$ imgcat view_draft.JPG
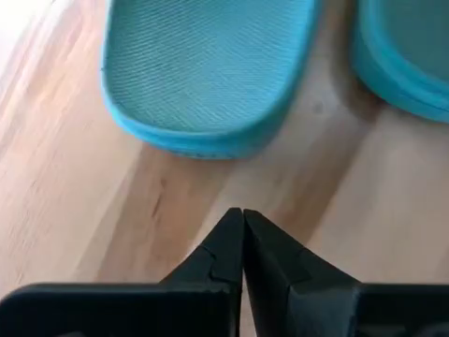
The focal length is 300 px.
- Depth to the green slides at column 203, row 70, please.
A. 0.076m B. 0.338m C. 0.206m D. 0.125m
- D
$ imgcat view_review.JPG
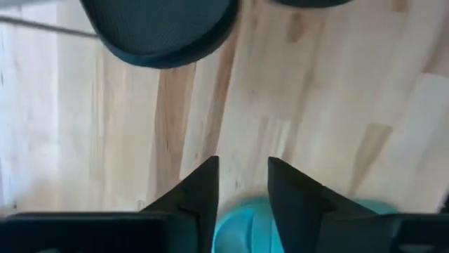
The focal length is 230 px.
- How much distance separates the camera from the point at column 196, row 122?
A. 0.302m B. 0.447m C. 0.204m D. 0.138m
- A
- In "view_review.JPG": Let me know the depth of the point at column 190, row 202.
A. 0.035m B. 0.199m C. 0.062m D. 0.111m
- C
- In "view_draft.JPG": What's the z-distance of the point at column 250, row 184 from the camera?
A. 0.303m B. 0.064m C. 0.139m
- C
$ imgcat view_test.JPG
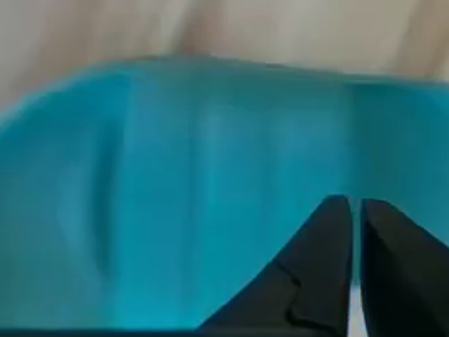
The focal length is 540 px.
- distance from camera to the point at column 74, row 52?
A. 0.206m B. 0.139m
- A
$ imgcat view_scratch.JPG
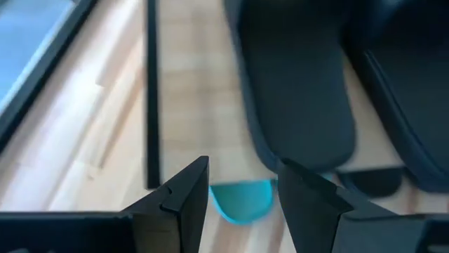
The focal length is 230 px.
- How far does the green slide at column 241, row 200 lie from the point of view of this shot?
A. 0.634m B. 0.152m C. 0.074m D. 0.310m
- D
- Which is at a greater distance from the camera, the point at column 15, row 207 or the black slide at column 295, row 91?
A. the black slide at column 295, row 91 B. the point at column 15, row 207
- B
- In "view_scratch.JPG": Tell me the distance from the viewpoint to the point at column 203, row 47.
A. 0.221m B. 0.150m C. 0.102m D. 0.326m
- A
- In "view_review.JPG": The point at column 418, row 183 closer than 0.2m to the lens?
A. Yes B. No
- B
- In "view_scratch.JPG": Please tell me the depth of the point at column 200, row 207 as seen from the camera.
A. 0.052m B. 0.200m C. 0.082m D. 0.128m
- C
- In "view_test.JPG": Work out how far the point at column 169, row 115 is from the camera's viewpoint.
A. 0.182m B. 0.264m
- A
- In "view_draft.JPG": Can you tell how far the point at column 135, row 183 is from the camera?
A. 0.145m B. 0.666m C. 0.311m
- A
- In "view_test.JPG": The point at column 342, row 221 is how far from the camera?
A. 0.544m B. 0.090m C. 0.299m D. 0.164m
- B
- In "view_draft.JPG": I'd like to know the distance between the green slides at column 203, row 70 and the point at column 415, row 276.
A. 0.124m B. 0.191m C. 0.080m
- A
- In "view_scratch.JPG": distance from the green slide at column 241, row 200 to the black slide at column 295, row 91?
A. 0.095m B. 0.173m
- B
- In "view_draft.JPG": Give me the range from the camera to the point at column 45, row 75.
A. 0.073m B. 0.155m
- B
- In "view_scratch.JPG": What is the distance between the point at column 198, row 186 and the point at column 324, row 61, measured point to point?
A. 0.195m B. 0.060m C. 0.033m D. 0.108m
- A
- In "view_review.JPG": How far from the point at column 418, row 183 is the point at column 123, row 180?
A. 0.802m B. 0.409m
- B
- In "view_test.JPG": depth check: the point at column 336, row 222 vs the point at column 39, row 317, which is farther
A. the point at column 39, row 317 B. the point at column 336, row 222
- A
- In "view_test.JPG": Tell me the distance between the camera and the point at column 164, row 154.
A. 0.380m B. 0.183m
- B
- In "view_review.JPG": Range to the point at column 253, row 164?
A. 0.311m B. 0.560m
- A
